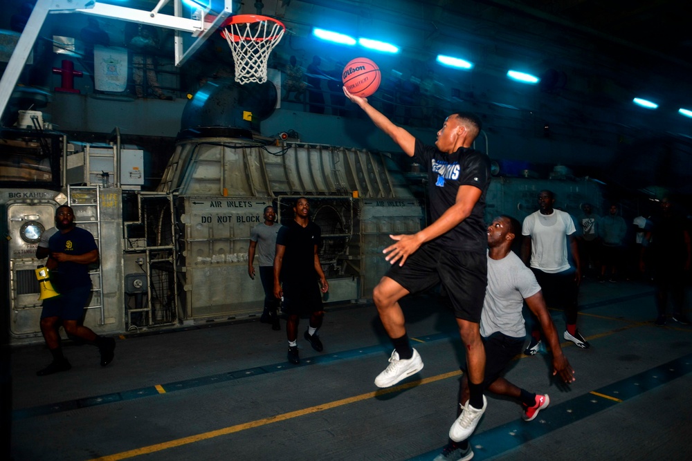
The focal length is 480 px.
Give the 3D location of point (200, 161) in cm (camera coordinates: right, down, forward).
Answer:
(-288, -137, 942)

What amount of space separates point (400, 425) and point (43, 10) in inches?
184

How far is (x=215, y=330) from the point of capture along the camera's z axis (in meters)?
8.28

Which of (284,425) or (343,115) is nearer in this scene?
(284,425)

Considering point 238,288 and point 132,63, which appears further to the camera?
point 132,63

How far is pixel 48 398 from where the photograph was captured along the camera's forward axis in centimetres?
519

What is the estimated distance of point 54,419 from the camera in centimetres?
462

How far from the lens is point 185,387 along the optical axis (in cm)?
553

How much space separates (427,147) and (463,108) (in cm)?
1635

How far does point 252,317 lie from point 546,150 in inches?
690

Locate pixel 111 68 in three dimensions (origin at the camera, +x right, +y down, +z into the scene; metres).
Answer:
(-5.79, -4.00, 11.77)

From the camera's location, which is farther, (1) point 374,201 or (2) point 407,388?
(1) point 374,201

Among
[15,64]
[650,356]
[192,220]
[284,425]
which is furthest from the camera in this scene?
[192,220]

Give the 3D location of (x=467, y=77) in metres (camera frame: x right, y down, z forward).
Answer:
(4.91, -6.18, 19.25)

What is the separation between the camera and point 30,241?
7469mm

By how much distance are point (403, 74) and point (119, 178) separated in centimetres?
1165

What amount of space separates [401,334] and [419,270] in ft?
1.78

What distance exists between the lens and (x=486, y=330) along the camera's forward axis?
4133mm

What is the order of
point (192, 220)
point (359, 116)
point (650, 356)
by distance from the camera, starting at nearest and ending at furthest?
point (650, 356)
point (192, 220)
point (359, 116)

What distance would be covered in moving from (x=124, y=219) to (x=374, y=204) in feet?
17.2

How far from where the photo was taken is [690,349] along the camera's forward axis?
6.89 meters

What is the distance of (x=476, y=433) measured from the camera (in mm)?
4336

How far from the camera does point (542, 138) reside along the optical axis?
21703 mm
